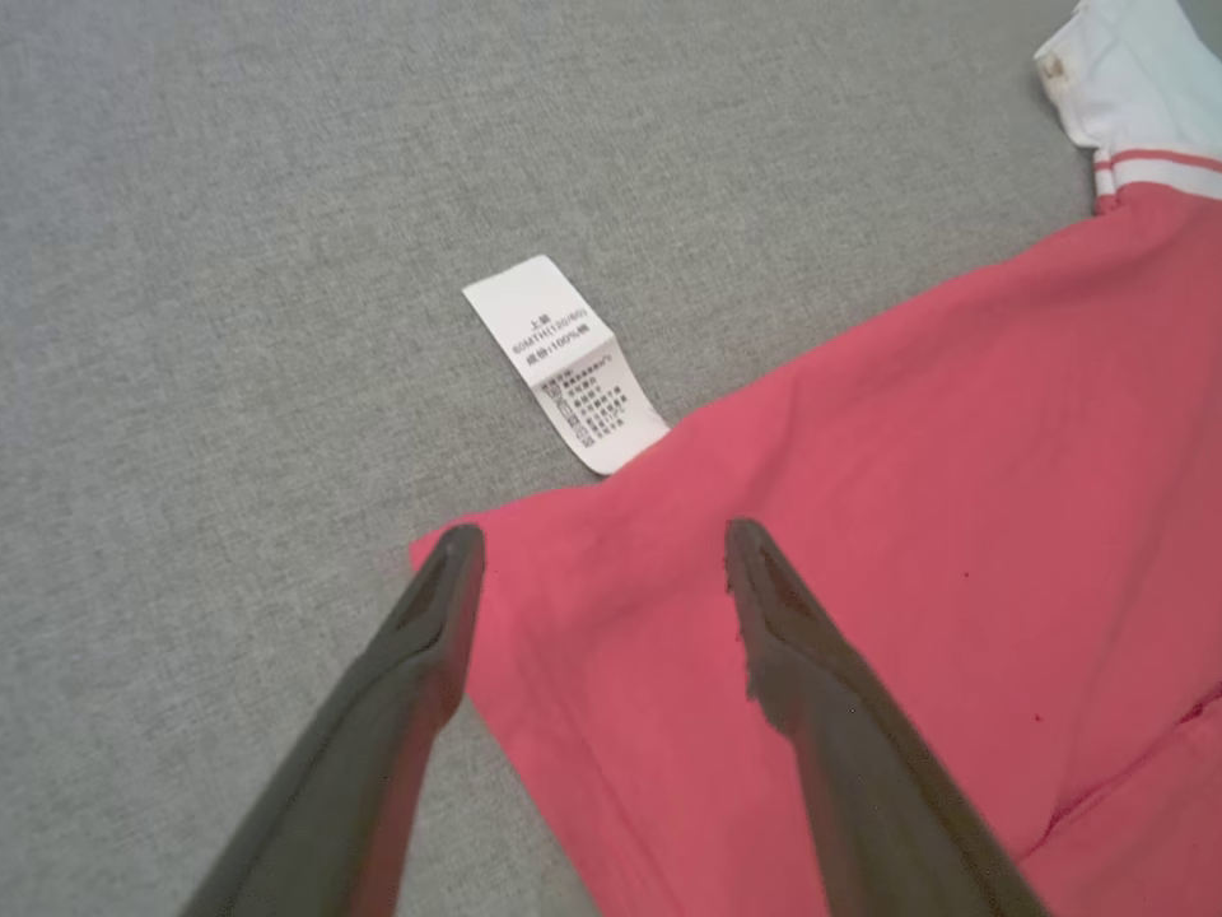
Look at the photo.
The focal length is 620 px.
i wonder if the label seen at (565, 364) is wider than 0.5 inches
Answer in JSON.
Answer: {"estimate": true}
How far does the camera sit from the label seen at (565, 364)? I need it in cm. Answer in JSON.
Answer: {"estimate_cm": 15.7}
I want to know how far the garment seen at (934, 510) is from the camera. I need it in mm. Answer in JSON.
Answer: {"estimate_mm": 174}
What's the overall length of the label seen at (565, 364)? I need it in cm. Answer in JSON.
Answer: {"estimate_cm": 6.0}
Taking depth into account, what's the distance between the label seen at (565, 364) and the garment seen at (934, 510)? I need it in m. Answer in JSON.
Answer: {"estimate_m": 0.111}
